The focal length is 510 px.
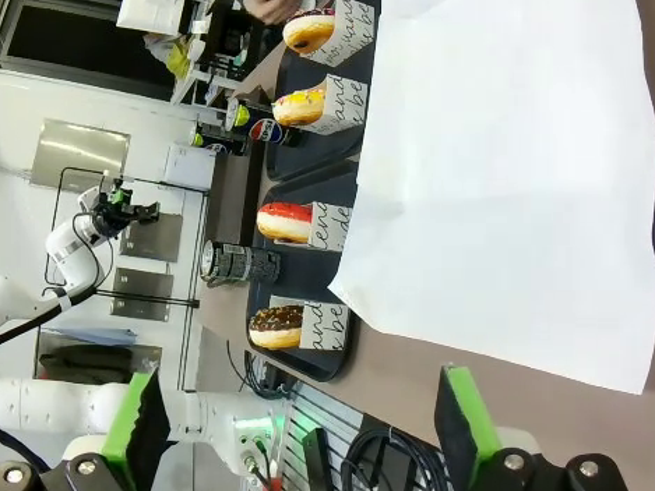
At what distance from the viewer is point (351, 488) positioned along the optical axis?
71.9 centimetres

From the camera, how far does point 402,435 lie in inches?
25.46

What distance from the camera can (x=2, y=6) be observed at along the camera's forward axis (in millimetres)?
2614

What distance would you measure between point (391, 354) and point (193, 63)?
2584 millimetres

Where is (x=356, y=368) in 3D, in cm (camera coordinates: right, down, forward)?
(3.3, 13.4, 54.3)

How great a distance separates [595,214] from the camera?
29.3 cm

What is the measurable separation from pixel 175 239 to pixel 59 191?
0.868 metres

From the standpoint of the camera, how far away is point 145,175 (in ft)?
10.725

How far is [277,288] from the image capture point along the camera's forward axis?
759mm

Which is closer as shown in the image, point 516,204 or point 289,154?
point 516,204

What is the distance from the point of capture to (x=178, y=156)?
10.995 ft

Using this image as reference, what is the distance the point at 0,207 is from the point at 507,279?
337.6cm

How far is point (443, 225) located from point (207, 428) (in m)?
0.757

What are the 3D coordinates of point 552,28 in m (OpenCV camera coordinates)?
(0.170, -0.159, 0.331)

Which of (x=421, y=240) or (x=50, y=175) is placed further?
(x=50, y=175)

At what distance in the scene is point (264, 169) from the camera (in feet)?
2.865

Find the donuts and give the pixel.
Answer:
[285, 221]

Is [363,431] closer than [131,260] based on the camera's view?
Yes
